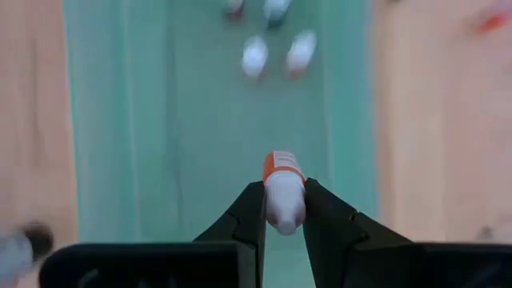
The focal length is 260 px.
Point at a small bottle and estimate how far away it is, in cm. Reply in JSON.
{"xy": [283, 177], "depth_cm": 9.7}
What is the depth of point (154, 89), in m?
0.22
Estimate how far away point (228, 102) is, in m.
0.22
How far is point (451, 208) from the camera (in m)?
0.23
